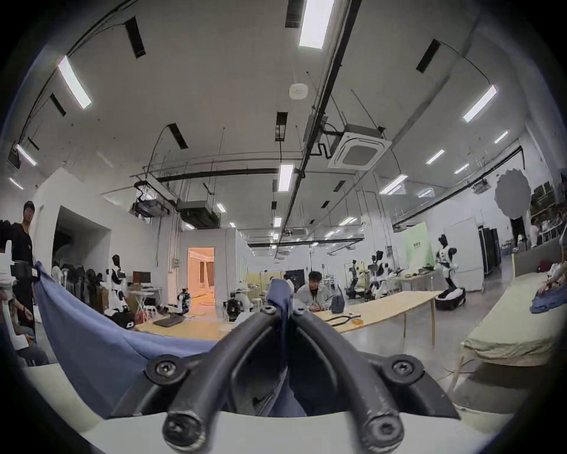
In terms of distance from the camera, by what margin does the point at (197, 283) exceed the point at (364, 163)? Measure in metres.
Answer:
2.85
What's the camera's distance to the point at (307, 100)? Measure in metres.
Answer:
3.58
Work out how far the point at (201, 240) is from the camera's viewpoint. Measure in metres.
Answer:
6.11
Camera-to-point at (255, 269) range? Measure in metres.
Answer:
8.49
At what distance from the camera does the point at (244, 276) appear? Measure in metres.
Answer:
7.42
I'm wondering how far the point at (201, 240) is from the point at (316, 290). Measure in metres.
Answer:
5.22
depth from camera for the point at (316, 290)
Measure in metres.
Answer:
2.51
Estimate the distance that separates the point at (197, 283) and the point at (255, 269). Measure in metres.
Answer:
3.22
